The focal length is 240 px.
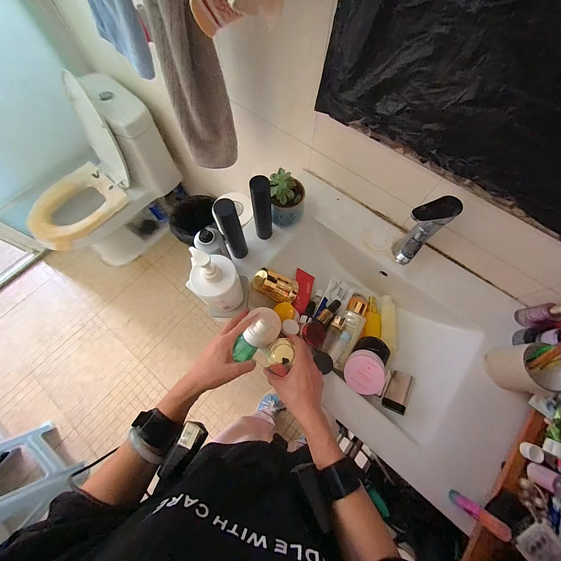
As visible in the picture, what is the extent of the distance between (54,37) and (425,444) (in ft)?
6.157

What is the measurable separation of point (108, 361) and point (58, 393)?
22.8 centimetres

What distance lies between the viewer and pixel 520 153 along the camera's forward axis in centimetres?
34.1

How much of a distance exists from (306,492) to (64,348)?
1398 millimetres

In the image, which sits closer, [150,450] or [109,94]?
[150,450]

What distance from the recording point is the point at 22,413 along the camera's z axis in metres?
1.035

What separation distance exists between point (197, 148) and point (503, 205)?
0.662m

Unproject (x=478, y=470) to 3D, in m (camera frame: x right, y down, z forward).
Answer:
(0.364, 0.349, 0.437)

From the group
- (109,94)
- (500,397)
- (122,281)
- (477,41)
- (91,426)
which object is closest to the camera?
(477,41)

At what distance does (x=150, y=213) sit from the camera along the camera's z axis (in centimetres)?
136.9

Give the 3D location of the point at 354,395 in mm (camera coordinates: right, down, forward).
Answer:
(154, 238, 494)

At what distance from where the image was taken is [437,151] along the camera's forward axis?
41.5 centimetres

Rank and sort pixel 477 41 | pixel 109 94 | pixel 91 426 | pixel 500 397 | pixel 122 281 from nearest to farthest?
pixel 477 41 → pixel 500 397 → pixel 109 94 → pixel 91 426 → pixel 122 281

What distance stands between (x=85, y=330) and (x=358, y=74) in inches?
59.80

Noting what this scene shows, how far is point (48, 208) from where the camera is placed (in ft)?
3.624

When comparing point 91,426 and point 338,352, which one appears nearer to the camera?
point 338,352

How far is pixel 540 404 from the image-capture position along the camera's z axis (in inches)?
17.37

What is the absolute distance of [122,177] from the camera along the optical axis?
44.53 inches

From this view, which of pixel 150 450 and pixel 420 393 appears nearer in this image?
pixel 150 450

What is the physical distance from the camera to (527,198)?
374 mm

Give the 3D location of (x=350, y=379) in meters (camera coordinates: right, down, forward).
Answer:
(0.145, 0.204, 0.489)

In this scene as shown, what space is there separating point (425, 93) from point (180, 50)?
415 mm

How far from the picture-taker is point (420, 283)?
22.52 inches
